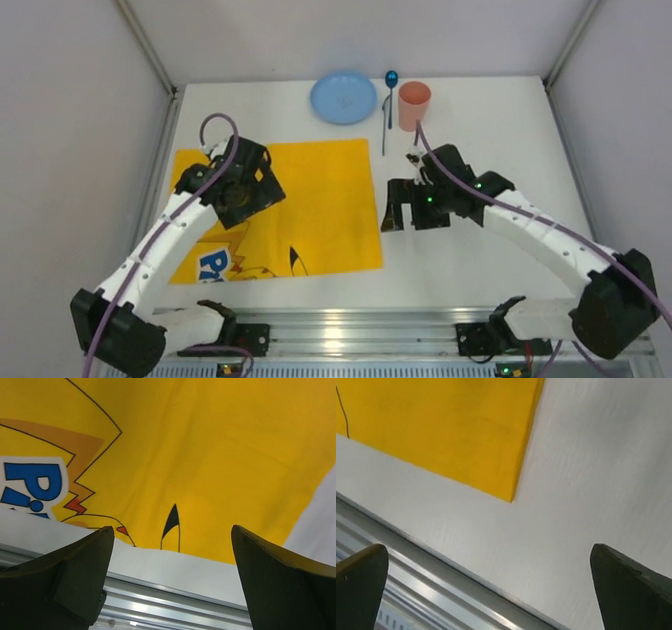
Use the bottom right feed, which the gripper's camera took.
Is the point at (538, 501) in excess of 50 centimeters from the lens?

no

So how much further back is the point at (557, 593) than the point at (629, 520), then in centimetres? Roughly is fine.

5 centimeters

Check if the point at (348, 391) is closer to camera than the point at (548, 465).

no

